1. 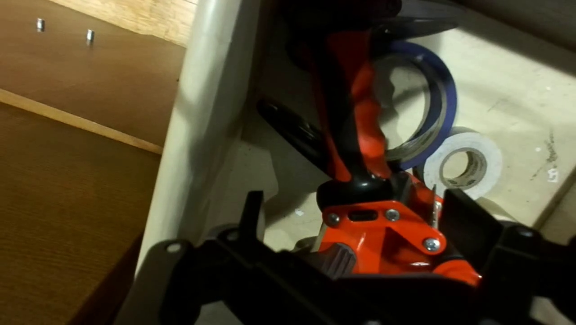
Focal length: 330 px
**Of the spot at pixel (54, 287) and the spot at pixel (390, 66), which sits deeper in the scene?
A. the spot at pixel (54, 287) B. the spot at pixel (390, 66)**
B.

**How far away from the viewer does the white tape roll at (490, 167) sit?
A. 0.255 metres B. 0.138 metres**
A.

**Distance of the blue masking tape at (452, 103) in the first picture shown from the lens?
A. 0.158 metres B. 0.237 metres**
B.

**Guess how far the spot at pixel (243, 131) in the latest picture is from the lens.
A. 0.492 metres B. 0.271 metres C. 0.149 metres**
B.

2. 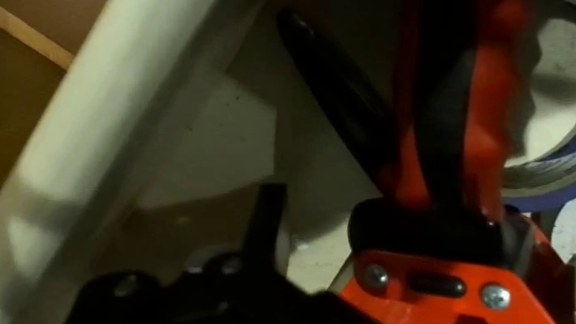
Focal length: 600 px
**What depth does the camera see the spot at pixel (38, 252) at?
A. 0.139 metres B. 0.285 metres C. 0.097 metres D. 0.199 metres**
C.

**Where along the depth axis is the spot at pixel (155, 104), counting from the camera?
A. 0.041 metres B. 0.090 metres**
B.

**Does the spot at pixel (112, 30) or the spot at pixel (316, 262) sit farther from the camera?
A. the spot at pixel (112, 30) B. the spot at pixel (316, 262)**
B.

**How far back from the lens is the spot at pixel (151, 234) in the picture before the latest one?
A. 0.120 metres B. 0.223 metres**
A.

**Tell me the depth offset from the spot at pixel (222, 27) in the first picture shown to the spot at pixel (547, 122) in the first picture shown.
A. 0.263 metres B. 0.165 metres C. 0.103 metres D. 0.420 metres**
B.

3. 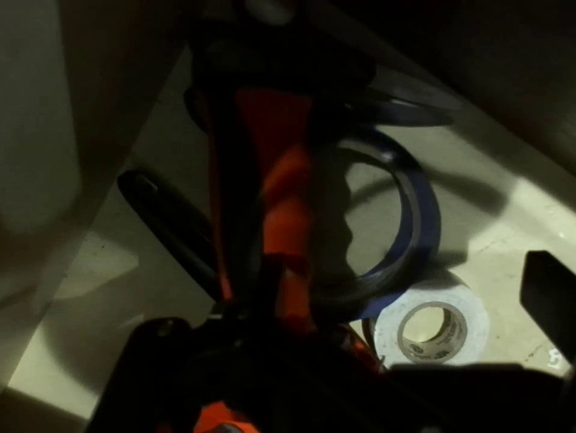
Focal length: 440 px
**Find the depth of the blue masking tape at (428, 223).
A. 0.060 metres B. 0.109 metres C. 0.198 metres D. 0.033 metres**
C.

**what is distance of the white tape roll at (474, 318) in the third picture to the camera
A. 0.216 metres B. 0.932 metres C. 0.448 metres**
A.

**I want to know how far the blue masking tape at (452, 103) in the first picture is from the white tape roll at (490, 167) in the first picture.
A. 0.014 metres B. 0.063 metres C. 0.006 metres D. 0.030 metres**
B.

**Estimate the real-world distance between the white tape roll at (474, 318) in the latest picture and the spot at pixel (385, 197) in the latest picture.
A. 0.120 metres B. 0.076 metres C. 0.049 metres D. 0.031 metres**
B.

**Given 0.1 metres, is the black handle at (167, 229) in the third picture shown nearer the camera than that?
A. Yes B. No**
B.

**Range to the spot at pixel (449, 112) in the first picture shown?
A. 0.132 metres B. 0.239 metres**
B.

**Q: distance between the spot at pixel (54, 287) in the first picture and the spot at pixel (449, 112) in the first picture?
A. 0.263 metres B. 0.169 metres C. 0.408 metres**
A.

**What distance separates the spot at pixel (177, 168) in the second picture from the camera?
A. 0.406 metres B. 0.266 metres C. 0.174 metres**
B.

